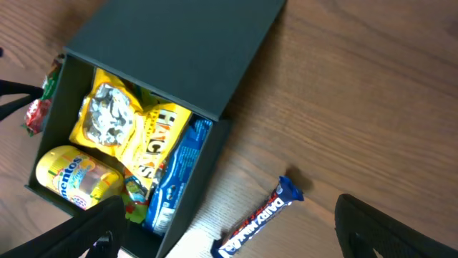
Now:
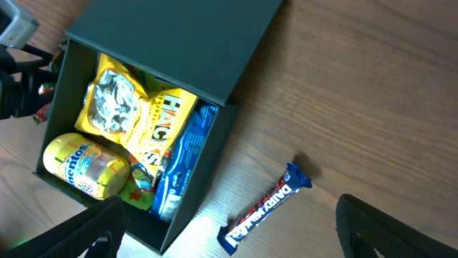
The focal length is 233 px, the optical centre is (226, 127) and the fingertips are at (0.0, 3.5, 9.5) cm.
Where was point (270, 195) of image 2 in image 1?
[263, 208]
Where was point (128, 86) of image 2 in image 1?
[124, 100]
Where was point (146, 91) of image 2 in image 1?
[141, 104]
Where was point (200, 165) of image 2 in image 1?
[194, 178]
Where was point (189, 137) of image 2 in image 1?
[184, 150]
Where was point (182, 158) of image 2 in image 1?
[176, 171]
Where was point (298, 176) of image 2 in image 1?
[290, 189]
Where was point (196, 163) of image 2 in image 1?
[190, 176]
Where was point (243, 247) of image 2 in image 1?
out of view
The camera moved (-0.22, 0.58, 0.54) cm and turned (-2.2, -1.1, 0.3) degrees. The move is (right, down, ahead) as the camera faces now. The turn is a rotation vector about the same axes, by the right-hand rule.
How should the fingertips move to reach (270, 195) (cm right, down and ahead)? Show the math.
Same point in image 1: (263, 208)
Lens distortion: small
With the camera's turn undone = (263, 208) rotated by (2.2, 1.1, -0.3) degrees = (268, 198)
Shift in y = 198 - 195 = 3 px, too small to triangulate
Depth ≈ 26.8 cm
Right of the camera = (x - centre x) · depth / focal length = (270 - 226) · 26.8 / 233 = 5.1 cm
Down from the camera = (y - centre y) · depth / focal length = (195 - 127) · 26.8 / 233 = 7.8 cm
Offset = (right, down, depth) - fingertips = (5.1, 7.8, 26.8) - (0.0, 3.5, 9.5) = (5.1, 4.3, 17.3) cm
Would the fingertips close on that exact spot? no
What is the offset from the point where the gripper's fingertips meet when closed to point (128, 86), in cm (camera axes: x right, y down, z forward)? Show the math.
Same point in image 1: (124, 100)
Lens distortion: small
With the camera's turn undone = (124, 100) rotated by (2.2, 1.1, -0.3) degrees = (129, 92)
Shift in y = 92 - 86 = 6 px, too small to triangulate
Depth ≈ 27.7 cm
Right of the camera ≈ -11.8 cm
Down from the camera ≈ -5.0 cm
Offset = (right, down, depth) - fingertips = (-11.8, -5.0, 27.7) - (0.0, 3.5, 9.5) = (-11.8, -8.5, 18.2) cm
Would the fingertips close on that exact spot? no
